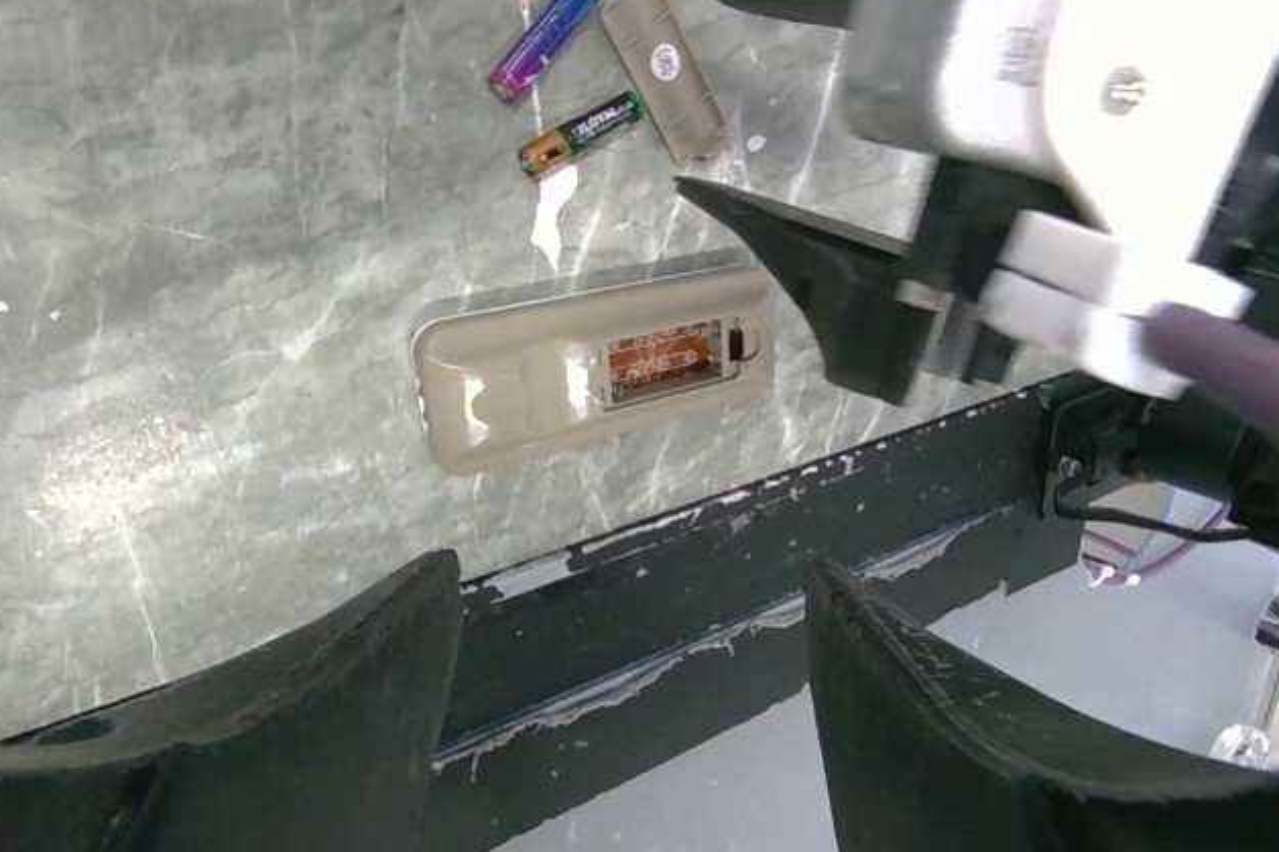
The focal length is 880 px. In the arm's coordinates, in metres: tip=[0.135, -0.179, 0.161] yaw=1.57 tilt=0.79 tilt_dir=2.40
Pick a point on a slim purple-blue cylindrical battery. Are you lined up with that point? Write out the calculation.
Slim purple-blue cylindrical battery: at (515, 82)
Going straight down, the gripper lands at: (367, 385)
Error right in the picture ≈ 0.048 m
Error up in the picture ≈ 0.087 m
Picture right, in the arm's axes = (cos(yaw), sin(yaw)) = (cos(1.57), sin(1.57)) = (0.001, 1.000)
Picture up, in the arm's axes = (-sin(yaw), cos(yaw)) = (-1.000, 0.001)
Move = error right * picture right + error up * picture up = 0.048 * (0.001, 1.000) + 0.087 * (-1.000, 0.001) = (-0.087, 0.048) m
Target = tip + move = (0.135, -0.179) + (-0.087, 0.048) = (0.048, -0.131) m
Length of the move = sqrt((-0.087)^2 + 0.048^2) = 0.099 m
Lined up (within 0.02 m)? 0.099 >= 0.02, so no
